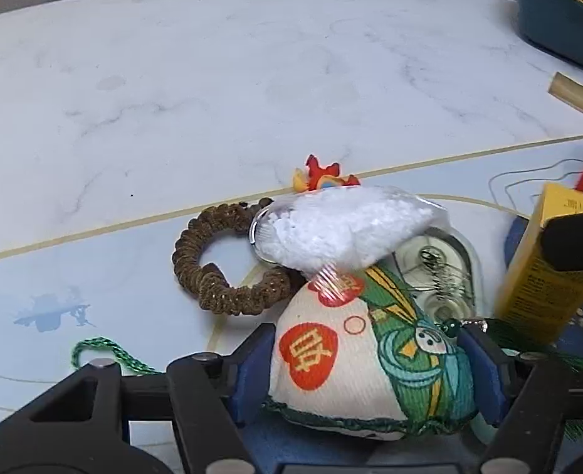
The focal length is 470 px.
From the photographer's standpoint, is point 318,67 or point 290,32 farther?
point 290,32

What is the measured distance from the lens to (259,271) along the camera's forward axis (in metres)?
0.217

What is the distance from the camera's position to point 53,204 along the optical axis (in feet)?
0.756

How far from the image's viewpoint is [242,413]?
0.107m

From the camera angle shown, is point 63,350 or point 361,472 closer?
point 361,472

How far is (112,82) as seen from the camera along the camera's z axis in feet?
0.998

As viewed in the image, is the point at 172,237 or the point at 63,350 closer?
the point at 63,350

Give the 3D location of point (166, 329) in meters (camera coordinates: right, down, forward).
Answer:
(-0.054, 0.039, 0.194)

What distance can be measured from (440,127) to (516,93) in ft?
0.366

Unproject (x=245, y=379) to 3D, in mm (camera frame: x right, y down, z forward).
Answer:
(-12, 36, 116)

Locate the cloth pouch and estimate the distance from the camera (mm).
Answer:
[367,368], 131 mm

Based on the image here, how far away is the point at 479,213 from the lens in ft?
0.841

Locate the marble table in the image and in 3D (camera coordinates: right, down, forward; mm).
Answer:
[135,98], at (-107, -90, 293)

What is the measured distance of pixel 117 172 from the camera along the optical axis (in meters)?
0.250

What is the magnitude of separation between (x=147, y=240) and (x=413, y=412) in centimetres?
15.1

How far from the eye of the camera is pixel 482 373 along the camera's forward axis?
11.4 centimetres

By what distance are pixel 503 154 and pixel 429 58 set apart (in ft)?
0.420

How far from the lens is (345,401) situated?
0.428 ft

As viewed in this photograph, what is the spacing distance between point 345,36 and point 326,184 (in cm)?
20.6
